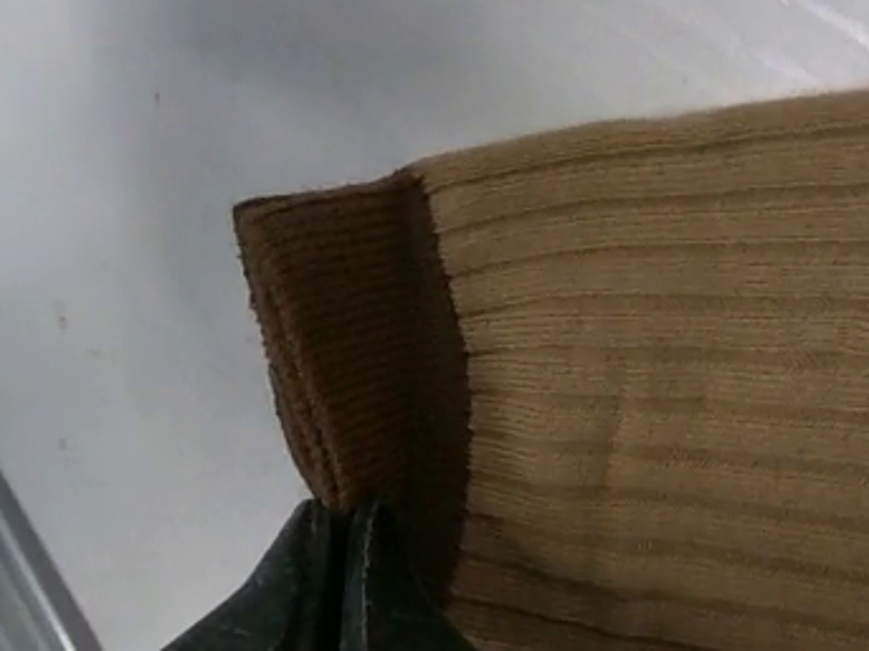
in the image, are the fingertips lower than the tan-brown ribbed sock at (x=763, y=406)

Yes.

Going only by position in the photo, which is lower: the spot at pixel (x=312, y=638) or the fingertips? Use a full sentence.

The spot at pixel (x=312, y=638) is lower in the photo.

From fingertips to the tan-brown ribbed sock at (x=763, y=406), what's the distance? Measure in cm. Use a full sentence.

The tan-brown ribbed sock at (x=763, y=406) lies roughly 6 cm from the fingertips.

